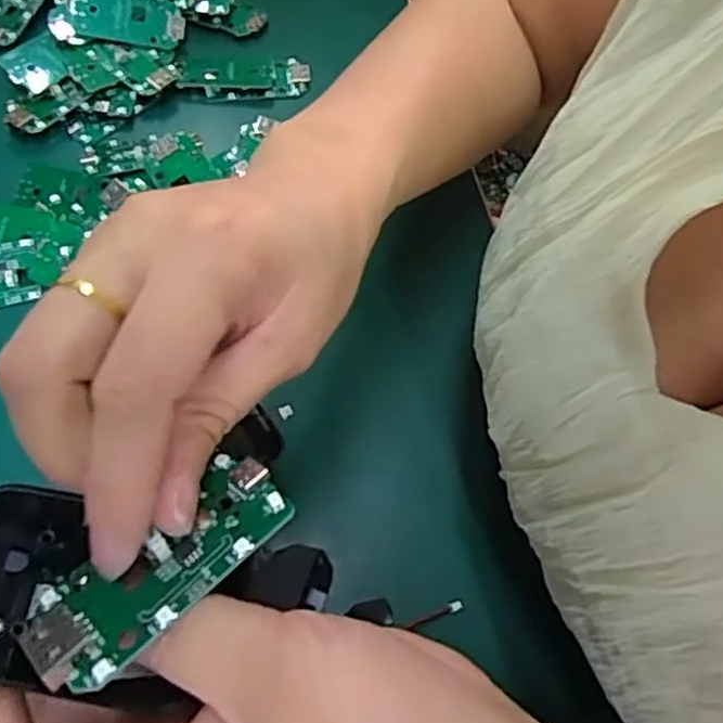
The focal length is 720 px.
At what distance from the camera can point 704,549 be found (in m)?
0.17

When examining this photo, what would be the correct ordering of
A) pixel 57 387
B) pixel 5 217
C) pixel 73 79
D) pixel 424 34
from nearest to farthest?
pixel 57 387 < pixel 424 34 < pixel 5 217 < pixel 73 79

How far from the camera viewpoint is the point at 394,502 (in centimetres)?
33.6

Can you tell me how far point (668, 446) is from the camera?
0.18 meters

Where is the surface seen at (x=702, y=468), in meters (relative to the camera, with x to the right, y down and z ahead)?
(0.078, 0.024, 0.176)

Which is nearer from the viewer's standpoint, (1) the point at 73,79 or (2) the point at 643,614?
(2) the point at 643,614

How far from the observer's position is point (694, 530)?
0.17 m

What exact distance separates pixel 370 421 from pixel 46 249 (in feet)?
0.58

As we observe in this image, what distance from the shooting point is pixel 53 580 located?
184mm

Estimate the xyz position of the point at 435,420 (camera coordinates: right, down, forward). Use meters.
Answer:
(0.034, 0.027, 0.353)

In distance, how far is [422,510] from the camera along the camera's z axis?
13.16 inches

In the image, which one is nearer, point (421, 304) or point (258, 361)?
point (258, 361)

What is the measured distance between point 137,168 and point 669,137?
0.27 m

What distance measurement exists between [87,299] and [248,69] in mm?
299

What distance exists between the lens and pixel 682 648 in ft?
0.63

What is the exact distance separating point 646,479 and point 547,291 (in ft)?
0.18

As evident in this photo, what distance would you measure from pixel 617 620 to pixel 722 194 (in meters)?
0.12

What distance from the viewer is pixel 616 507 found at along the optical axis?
0.634 ft

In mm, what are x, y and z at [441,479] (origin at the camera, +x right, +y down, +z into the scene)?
(36, 52, 342)

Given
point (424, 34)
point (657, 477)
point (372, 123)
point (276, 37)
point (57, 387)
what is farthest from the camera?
point (276, 37)

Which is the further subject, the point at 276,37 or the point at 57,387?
the point at 276,37

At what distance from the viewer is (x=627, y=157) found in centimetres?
20.0
